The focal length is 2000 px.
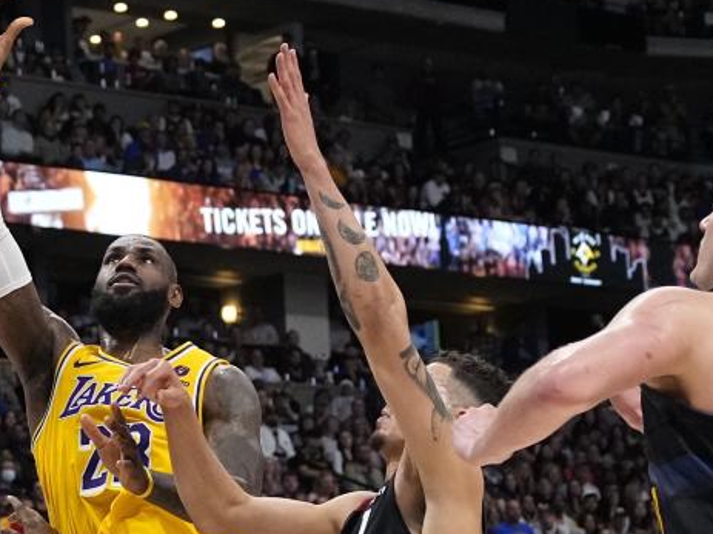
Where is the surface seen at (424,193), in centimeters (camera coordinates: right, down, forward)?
(98, -107, 2918)

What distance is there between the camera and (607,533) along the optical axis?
70.4 feet

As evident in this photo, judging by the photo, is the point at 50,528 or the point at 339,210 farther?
the point at 50,528

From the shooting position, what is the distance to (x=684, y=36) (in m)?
34.3

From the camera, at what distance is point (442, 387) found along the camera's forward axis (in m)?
4.81

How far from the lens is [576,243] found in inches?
1173

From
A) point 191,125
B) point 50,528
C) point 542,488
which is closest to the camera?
point 50,528

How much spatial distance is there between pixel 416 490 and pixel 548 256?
2509cm

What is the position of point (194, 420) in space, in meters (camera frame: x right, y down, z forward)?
(-0.39, 0.37, 4.81)

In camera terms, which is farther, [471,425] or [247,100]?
[247,100]

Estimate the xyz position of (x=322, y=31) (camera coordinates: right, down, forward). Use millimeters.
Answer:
(-546, -3774, 32226)

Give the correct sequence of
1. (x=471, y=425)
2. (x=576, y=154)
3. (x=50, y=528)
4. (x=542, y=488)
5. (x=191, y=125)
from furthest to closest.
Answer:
(x=576, y=154), (x=191, y=125), (x=542, y=488), (x=50, y=528), (x=471, y=425)

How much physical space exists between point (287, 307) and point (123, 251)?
916 inches

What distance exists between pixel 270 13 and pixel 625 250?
6.50 metres

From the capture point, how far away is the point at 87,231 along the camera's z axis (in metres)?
24.6

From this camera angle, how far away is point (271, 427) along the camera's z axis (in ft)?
71.2

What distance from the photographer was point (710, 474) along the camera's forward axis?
3915 mm

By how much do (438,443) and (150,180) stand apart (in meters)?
21.3

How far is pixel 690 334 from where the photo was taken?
3.79m

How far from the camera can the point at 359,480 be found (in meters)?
21.3

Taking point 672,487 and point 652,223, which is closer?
point 672,487

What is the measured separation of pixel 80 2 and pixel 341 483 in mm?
11754

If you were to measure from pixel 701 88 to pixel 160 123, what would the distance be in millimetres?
13199
